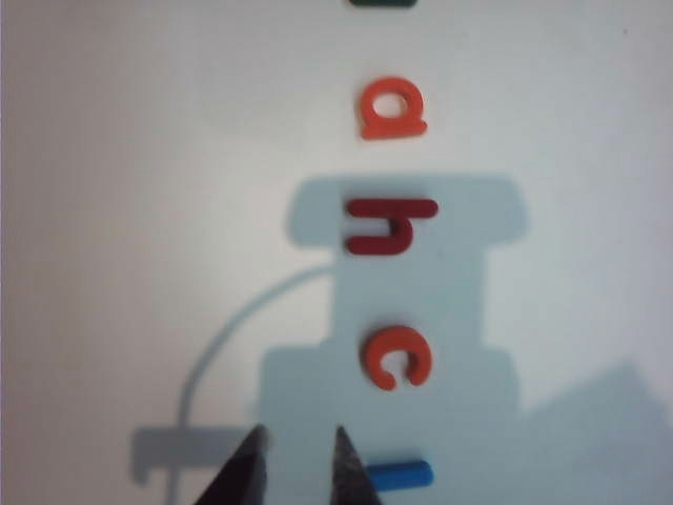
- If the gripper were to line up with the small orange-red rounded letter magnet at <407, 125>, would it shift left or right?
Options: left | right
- right
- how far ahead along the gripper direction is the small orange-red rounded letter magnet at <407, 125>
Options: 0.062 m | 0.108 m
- 0.108 m
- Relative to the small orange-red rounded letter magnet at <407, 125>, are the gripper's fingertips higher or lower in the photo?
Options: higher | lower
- lower
